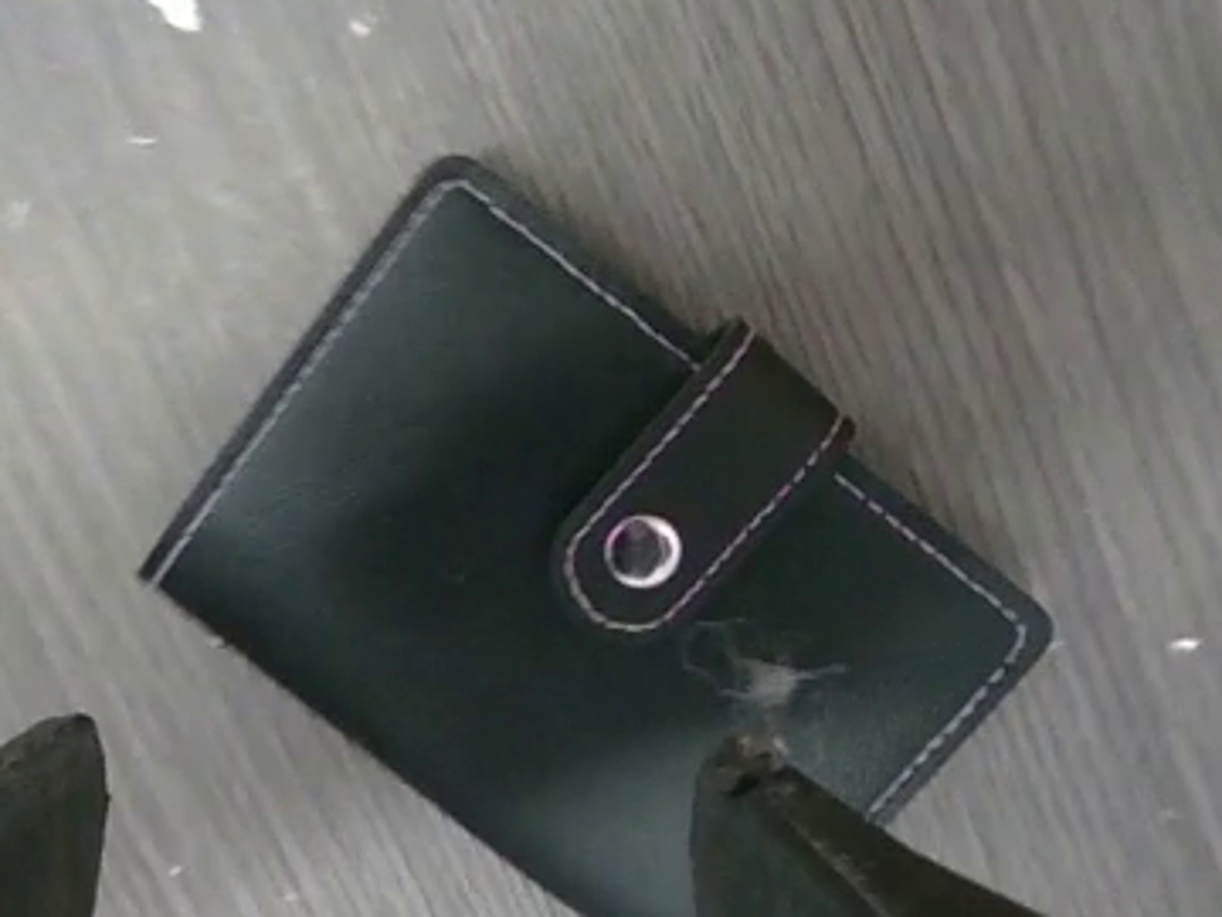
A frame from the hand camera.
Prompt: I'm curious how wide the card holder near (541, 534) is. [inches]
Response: Approximately 4.1 in.

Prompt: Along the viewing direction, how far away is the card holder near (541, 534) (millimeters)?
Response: About 197 mm.

